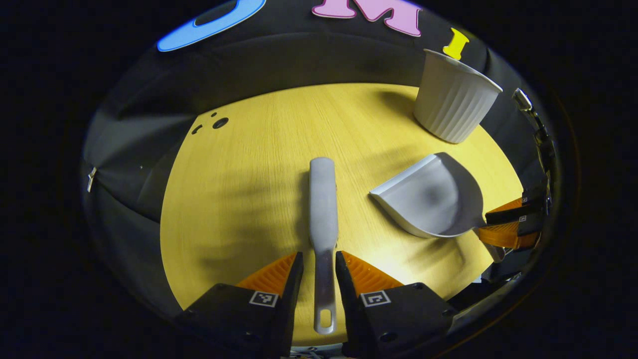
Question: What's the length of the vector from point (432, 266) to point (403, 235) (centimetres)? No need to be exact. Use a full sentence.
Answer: Point (432, 266) and point (403, 235) sit about 9 centimetres from each other.

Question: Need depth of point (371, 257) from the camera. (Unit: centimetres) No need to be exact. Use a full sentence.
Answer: Along the camera's viewing axis, point (371, 257) is 19 centimetres out.

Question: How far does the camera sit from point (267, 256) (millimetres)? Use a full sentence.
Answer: The depth of point (267, 256) is 196 millimetres.

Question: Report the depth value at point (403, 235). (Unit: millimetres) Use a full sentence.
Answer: Point (403, 235) appears at a camera distance of 206 millimetres.

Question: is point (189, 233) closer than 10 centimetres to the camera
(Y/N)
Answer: N

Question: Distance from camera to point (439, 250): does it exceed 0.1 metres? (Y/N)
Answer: Y

